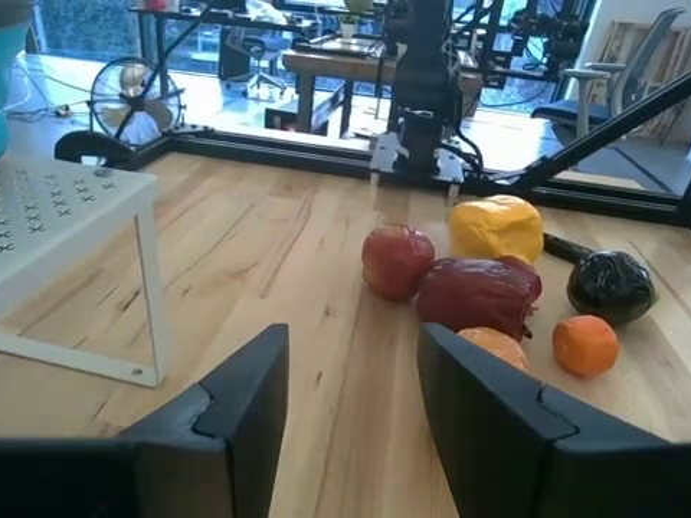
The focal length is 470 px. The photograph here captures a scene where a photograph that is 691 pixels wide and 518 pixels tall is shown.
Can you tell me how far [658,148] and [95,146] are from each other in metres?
4.256

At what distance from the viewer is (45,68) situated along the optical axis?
3.958 meters

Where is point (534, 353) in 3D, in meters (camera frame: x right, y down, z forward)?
(0.144, 0.072, 0.363)

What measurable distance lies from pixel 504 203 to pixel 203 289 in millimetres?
284

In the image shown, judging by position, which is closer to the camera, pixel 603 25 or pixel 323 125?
pixel 323 125

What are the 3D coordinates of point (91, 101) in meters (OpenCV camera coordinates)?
(-1.668, -1.034, 2.955)

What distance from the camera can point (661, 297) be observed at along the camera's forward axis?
1.506ft

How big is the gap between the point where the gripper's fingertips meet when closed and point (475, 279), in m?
0.250

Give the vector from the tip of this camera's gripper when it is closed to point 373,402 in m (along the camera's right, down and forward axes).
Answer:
(0.014, 0.072, 0.190)

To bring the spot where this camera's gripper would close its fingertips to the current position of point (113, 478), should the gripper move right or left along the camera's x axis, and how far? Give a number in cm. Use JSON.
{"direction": "left", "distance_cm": 2.1}

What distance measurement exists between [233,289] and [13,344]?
161 mm

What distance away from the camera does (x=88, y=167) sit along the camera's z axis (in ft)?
0.754

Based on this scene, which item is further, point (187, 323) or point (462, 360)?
point (187, 323)

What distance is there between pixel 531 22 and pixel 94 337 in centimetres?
230.4

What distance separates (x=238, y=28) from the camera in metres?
3.608

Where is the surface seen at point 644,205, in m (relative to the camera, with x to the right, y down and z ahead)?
(0.391, -0.071, 0.631)

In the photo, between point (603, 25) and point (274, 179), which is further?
point (603, 25)

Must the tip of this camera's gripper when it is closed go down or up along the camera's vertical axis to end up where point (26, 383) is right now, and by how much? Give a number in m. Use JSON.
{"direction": "down", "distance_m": 0.057}

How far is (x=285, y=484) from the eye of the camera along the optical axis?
24.1cm

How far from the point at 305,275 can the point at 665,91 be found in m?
0.479

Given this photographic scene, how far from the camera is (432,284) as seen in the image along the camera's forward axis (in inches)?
14.01

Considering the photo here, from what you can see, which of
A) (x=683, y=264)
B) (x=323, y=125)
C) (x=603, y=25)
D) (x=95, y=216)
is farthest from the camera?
(x=603, y=25)

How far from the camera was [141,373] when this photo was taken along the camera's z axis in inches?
11.53

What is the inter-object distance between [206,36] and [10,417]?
403.2cm

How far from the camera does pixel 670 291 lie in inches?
18.59

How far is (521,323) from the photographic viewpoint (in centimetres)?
34.0

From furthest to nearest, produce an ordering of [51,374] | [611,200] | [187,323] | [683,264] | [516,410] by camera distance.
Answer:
1. [611,200]
2. [683,264]
3. [187,323]
4. [51,374]
5. [516,410]
